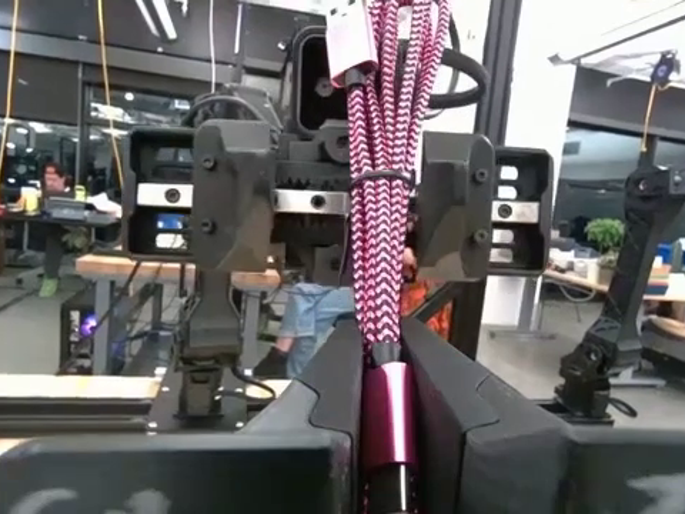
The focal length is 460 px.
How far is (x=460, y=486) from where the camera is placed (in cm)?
6.5

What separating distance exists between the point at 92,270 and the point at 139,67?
9.904ft

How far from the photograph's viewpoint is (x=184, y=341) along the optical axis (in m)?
0.569

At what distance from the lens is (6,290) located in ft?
13.144

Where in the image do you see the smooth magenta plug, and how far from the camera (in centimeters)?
(381,414), 8.2 centimeters

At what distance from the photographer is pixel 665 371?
358.8 centimetres

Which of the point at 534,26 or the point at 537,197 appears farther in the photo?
the point at 534,26

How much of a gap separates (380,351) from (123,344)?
2.348m

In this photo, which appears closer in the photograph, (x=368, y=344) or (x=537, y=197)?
(x=368, y=344)

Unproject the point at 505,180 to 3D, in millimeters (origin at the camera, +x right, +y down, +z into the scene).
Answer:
(74, -34, 211)

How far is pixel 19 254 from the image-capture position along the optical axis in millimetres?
4193

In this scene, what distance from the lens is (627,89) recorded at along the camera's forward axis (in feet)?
16.618

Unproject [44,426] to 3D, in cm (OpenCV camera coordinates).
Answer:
(-36.9, 21.0, 55.7)

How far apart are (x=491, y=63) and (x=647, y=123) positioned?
5608 mm

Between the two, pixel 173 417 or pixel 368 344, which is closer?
pixel 368 344

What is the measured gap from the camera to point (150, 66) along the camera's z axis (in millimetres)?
4088

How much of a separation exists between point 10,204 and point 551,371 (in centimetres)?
445.4

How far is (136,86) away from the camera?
4084 millimetres
